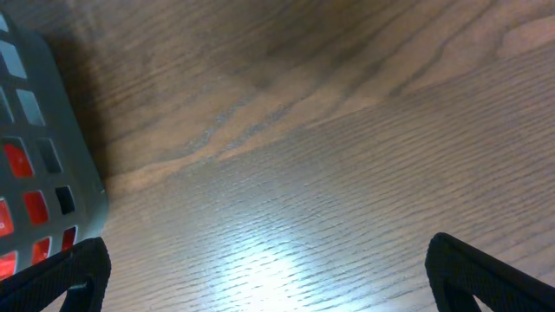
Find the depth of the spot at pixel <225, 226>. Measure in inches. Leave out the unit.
9.1
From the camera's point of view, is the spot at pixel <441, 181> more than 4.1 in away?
Yep
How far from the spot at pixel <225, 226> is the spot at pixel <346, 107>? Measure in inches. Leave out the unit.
5.3
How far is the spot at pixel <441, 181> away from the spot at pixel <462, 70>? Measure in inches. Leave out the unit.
3.2
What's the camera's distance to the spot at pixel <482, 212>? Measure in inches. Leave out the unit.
8.0
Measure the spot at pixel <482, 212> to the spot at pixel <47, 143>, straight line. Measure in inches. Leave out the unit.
12.4
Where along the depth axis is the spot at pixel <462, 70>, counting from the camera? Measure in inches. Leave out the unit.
7.9
